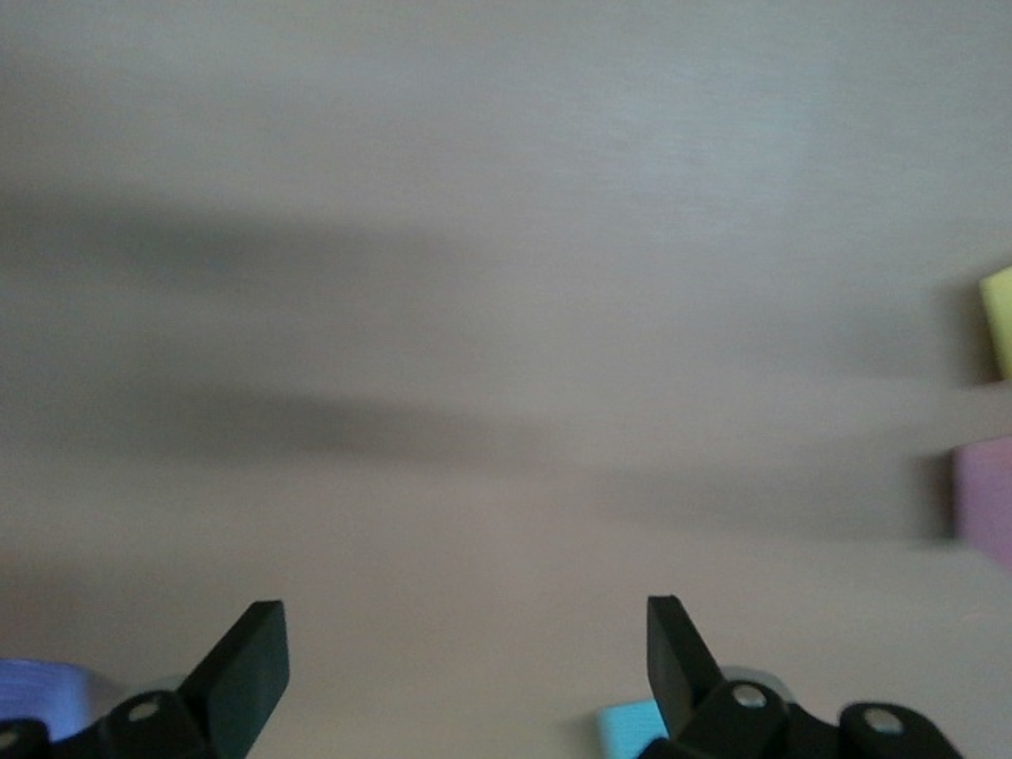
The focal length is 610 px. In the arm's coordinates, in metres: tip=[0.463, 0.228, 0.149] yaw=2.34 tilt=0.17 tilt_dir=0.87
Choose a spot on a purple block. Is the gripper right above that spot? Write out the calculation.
Purple block: at (982, 462)
Where the gripper would land: (479, 414)
Error right in the picture ≈ 0.268 m
Error up in the picture ≈ -0.032 m
Picture right, in the arm's axes = (cos(yaw), sin(yaw)) = (cos(2.34), sin(2.34)) = (-0.696, 0.718)
Picture up, in the arm's axes = (-sin(yaw), cos(yaw)) = (-0.718, -0.696)
Move = error right × picture right + error up × picture up = 0.268 × (-0.696, 0.718) + (-0.032) × (-0.718, -0.696) = (-0.164, 0.215) m
Target = tip + move = (0.463, 0.228) + (-0.164, 0.215) = (0.299, 0.443) m
Length of the move = √((-0.164)² + 0.215²) = 0.270 m
Lined up (within 0.02 m)? 0.270 ≥ 0.02, so no
